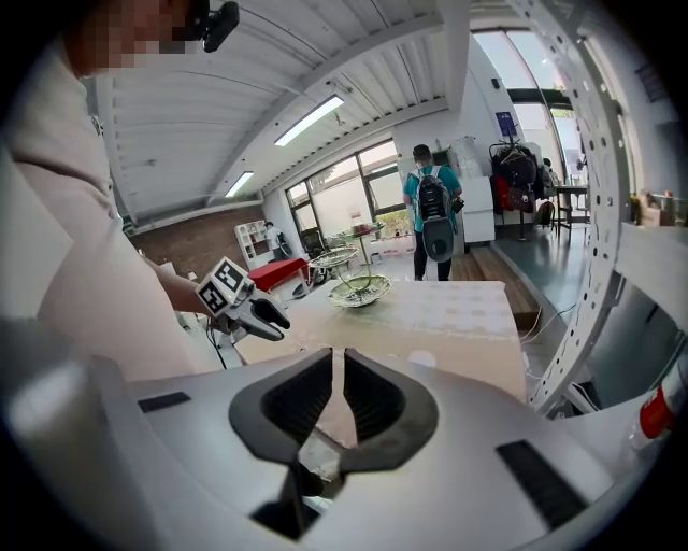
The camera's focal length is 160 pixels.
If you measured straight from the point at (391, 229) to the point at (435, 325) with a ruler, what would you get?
353 cm
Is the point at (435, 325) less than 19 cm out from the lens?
no
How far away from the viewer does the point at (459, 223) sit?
231 cm
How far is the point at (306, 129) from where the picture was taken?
243 cm
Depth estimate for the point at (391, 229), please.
361 cm
